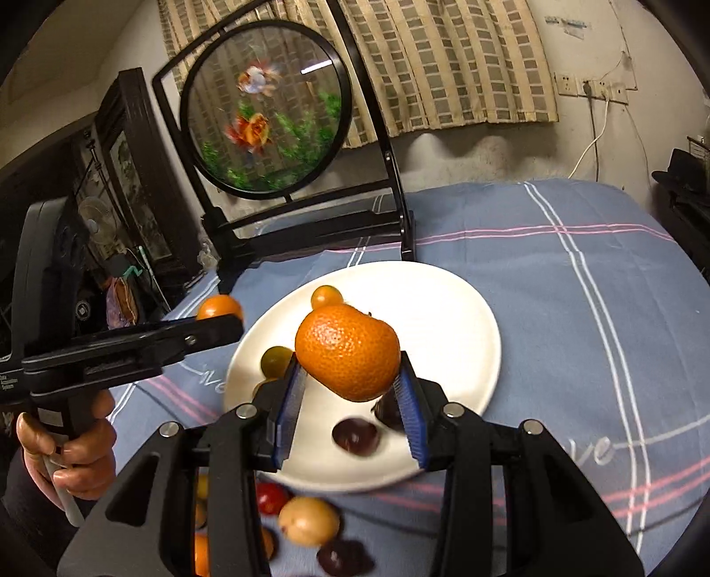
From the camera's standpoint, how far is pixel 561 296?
212 mm

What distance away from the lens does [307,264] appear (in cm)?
44.1

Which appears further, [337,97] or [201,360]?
[201,360]

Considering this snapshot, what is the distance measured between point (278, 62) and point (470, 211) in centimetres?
36.9

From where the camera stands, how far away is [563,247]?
10.05 inches

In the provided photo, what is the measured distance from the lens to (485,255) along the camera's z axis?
0.305m

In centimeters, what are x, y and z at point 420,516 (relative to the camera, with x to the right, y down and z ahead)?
(4.5, 14.6, 12.7)

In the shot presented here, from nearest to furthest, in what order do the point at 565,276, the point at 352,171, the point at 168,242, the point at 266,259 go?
the point at 565,276, the point at 266,259, the point at 352,171, the point at 168,242

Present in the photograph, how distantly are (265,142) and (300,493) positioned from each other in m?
0.431

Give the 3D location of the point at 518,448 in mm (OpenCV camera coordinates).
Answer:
(50, 47, 60)

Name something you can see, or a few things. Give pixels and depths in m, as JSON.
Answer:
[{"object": "plate", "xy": [444, 311], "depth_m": 0.249}, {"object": "bumpy mandarin", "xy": [347, 352], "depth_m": 0.097}]

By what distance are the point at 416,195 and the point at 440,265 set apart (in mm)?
254

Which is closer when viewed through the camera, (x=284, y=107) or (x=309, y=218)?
(x=284, y=107)

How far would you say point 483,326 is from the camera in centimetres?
20.4

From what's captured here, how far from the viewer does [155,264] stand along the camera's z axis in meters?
1.494

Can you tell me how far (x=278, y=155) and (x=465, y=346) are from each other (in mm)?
359

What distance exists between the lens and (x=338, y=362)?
0.097 m

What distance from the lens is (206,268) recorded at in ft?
4.034
